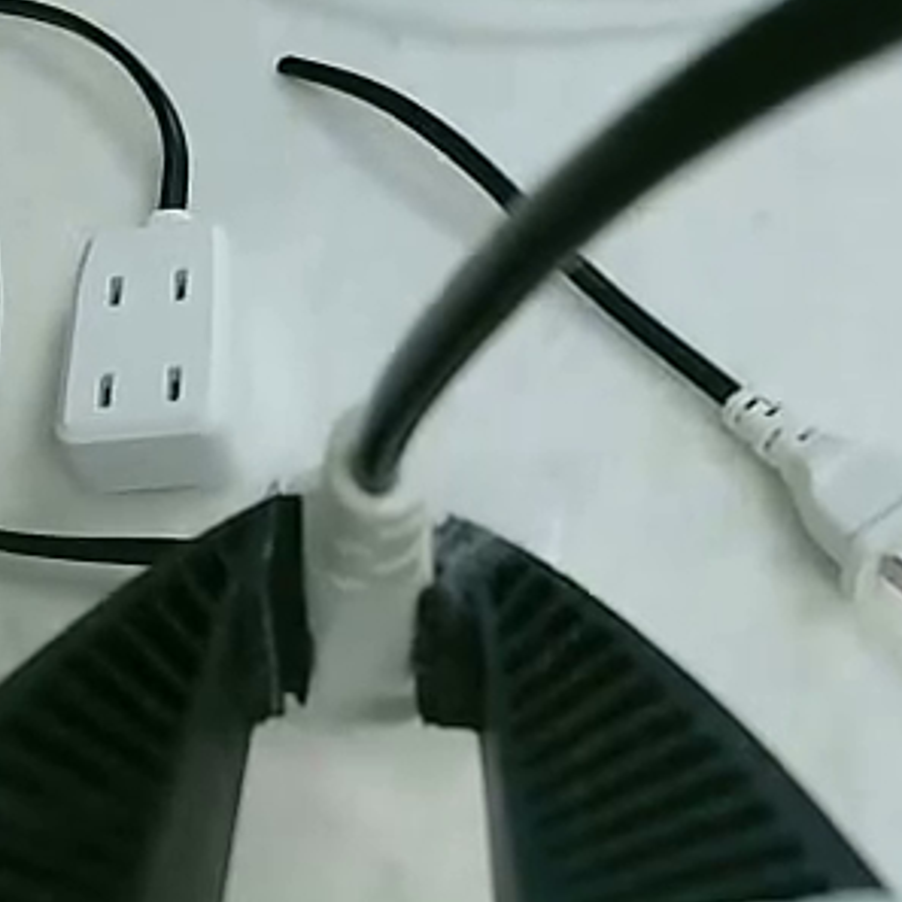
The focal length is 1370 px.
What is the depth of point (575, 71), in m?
0.289
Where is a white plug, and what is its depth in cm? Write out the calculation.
Location: (147, 344)
Opposite edges: (68, 350), (229, 350)
Span in the image = 229 - 68 = 161 px
Physical span: about 2.8 cm
Distance = focal length * physical span / span in the image = 1370 * 2.8 / 161 = 23.8 cm
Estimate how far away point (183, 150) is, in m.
0.279
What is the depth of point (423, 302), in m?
0.260
